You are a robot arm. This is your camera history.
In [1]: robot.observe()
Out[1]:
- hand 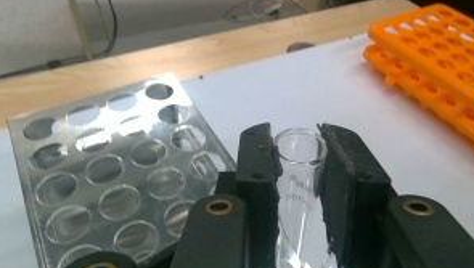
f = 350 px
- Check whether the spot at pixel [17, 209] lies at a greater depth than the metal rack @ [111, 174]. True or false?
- True.
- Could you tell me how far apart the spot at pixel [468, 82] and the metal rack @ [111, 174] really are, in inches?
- 11.7 inches.
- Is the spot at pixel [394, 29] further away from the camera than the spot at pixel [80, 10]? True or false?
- False.
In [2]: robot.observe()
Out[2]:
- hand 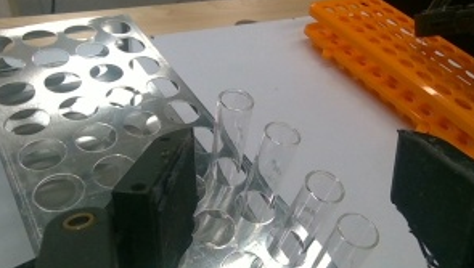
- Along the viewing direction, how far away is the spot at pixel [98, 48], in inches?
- 8.9 inches.
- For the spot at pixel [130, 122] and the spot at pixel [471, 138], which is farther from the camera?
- The spot at pixel [471, 138].
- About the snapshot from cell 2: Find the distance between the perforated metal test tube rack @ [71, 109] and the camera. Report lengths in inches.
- 7.3 inches.
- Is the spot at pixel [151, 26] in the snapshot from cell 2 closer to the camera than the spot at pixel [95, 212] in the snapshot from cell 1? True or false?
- False.
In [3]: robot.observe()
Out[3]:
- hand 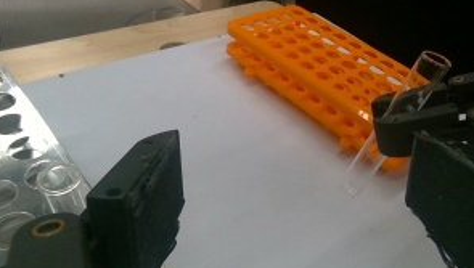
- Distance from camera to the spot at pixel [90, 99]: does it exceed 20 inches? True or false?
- False.
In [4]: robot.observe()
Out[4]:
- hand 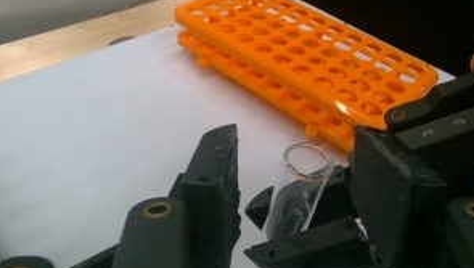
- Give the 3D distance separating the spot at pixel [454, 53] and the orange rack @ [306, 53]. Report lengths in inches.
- 31.8 inches.
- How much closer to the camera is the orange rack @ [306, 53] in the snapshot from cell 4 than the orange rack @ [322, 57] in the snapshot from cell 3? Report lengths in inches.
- 2.1 inches.
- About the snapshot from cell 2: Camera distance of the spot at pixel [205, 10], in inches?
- 19.3 inches.
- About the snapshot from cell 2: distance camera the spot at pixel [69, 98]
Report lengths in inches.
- 7.5 inches.
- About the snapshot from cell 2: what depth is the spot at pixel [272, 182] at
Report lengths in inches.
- 6.1 inches.
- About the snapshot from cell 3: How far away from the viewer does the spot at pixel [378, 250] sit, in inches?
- 10.2 inches.
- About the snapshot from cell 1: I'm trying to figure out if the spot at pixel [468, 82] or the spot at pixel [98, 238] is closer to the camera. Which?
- The spot at pixel [98, 238].
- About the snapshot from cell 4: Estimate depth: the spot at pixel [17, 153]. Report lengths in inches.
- 10.8 inches.
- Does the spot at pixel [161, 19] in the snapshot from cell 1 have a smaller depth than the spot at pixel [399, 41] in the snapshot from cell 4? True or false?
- False.
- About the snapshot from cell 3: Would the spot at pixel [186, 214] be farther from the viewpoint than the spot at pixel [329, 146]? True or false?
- False.
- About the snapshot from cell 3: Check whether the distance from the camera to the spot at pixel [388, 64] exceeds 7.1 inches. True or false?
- True.
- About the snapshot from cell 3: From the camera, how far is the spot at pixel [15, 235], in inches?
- 2.6 inches.
